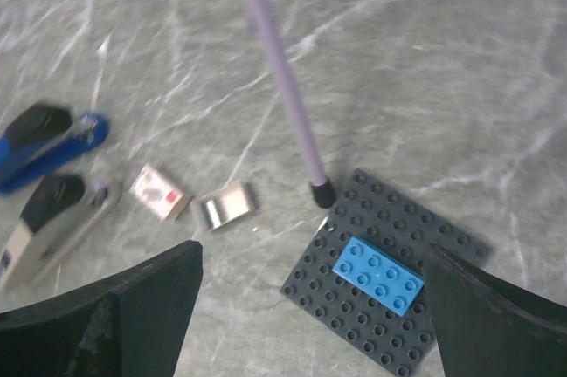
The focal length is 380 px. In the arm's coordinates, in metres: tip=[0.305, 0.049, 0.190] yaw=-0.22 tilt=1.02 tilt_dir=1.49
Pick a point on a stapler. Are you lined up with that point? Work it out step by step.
Stapler: pixel (44, 140)
Where the gripper would land if it went straight down: (361, 250)
Offset right in the picture ≈ -0.304 m
Offset up in the picture ≈ 0.106 m
Picture right, in the arm's axes = (cos(yaw), sin(yaw)) = (cos(-0.22), sin(-0.22)) = (0.976, -0.218)
Picture up, in the arm's axes = (-sin(yaw), cos(yaw)) = (0.218, 0.976)
Move = offset right * picture right + offset up * picture up = -0.304 * (0.976, -0.218) + 0.106 * (0.218, 0.976) = (-0.274, 0.170) m
Goal = tip + move = (0.305, 0.049) + (-0.274, 0.170) = (0.031, 0.219) m
Length of the move = sqrt((-0.274)^2 + 0.170^2) = 0.322 m
Lined up (within 0.02 m)? 0.322 >= 0.02, so no
